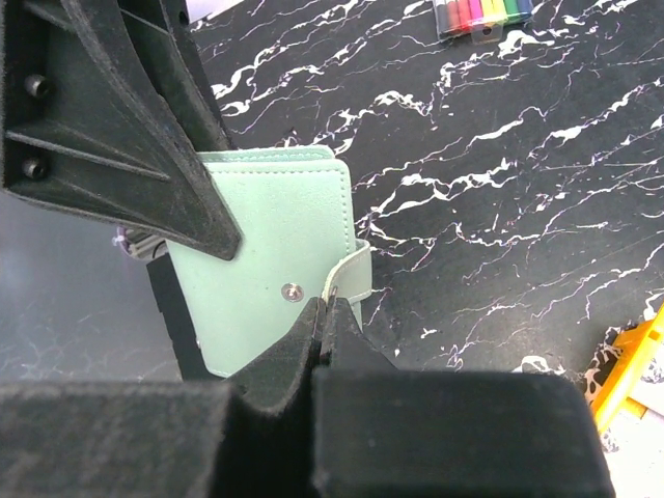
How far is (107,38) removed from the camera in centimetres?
12.9

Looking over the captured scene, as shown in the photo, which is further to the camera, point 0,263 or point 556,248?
point 0,263

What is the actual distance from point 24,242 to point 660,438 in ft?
2.414

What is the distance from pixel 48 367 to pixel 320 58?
1.615 ft

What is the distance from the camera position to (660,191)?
402 millimetres

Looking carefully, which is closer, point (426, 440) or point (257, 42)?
point (426, 440)

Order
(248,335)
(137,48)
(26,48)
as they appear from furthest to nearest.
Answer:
(248,335) → (137,48) → (26,48)

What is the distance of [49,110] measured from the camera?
149 mm

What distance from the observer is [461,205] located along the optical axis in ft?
1.479

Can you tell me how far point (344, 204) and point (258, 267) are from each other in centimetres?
4.3

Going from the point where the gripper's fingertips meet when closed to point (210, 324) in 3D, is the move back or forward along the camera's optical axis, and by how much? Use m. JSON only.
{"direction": "forward", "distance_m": 0.046}

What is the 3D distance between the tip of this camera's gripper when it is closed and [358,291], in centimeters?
3.1

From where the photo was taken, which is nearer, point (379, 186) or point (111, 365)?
point (379, 186)

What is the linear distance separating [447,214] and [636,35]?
0.271m

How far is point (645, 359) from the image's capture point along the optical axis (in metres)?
0.301

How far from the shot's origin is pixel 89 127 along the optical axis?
15.1 cm

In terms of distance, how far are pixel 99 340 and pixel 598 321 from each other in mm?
527

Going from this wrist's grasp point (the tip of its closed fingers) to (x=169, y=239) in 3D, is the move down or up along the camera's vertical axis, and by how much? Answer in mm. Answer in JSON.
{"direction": "up", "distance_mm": 23}

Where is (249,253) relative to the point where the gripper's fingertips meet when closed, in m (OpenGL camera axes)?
(-0.029, 0.017, -0.023)

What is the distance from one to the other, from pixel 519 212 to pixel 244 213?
0.344 m

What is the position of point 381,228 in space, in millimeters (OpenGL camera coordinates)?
(52, 21, -468)

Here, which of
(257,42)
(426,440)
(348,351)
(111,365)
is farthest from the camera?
(257,42)

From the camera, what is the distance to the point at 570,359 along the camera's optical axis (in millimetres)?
384

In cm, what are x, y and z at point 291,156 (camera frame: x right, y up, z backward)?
(-1.4, 3.2, -15.9)

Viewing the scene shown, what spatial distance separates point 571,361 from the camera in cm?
38.3

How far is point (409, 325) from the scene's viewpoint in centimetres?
43.2

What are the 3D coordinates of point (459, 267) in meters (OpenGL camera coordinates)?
(0.124, -0.018, -0.434)
